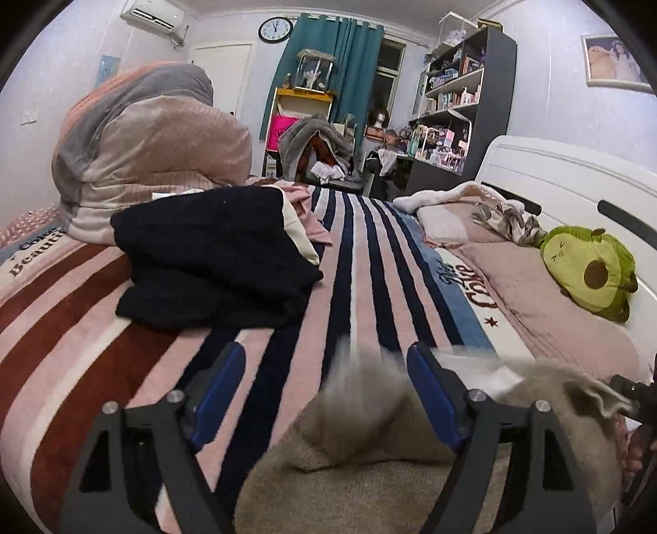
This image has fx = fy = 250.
estimated depth of the rolled duvet near (152, 152)	39.5 cm
estimated depth of the striped blanket near (361, 255)	59.7 cm
estimated depth of point (389, 173)	164.3 cm
estimated depth of point (410, 179)	132.6 cm
estimated depth of point (469, 413)	6.6 cm
